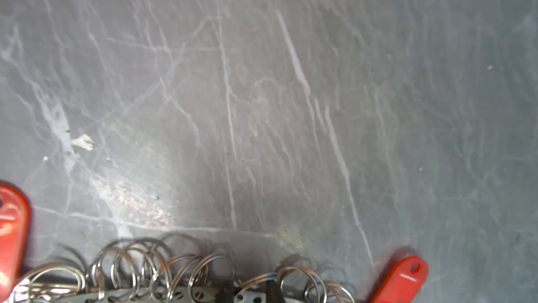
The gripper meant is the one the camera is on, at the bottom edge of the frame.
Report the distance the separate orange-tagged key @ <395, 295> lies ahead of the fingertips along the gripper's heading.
0.9 cm
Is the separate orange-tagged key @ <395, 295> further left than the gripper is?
Nope
